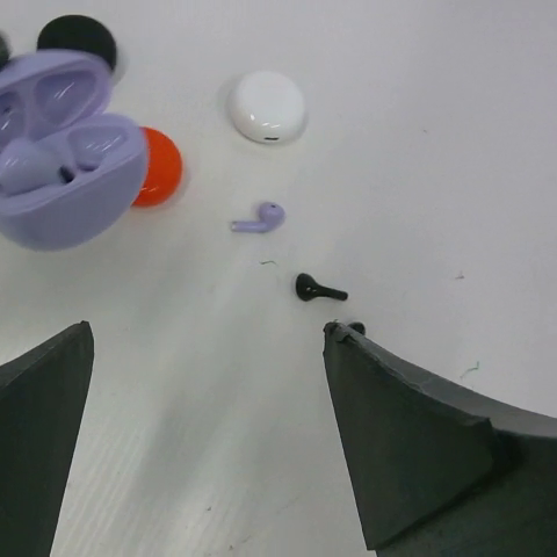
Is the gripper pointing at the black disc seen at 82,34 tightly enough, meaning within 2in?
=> no
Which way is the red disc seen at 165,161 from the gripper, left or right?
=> Hmm, left.
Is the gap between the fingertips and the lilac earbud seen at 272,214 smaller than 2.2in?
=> no
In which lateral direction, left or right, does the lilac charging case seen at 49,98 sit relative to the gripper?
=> I'd say left.
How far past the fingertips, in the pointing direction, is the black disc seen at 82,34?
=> 8.3in or so.
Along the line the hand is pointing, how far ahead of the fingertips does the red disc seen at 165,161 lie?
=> Something like 5.3in.
